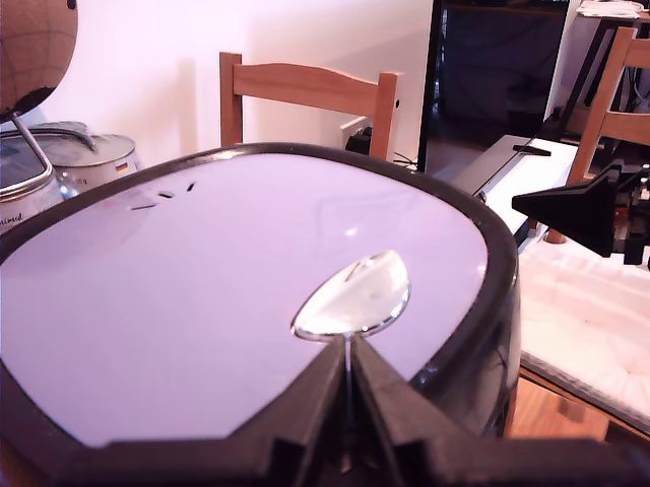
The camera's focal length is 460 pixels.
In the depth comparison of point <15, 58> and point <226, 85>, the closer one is point <15, 58>.
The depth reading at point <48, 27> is 59 centimeters.
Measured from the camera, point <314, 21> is 106 centimeters away.
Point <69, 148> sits 55 centimeters from the camera.
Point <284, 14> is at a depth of 98 centimeters.
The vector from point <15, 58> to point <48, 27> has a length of 6 centimeters.
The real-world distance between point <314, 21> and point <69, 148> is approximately 70 centimeters.
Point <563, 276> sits 97 centimeters from the camera.
